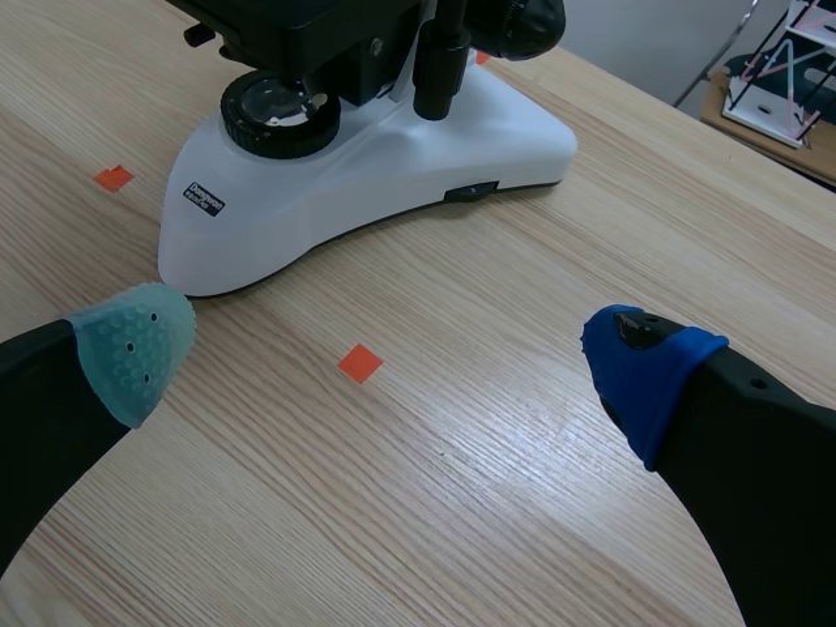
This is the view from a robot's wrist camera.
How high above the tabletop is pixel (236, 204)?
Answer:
It's 5.9cm up.
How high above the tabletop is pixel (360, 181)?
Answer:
It's 5.5cm up.
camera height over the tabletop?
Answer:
The camera is at 28.1cm.
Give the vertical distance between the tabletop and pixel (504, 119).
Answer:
It's 5.3cm up.
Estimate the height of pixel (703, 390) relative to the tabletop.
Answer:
It's 21.1cm up.
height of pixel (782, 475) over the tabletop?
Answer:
It's 22.0cm up.
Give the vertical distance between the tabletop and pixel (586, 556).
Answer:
Its height is 0.0cm.
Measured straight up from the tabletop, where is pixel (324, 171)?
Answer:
Its height is 6.6cm.
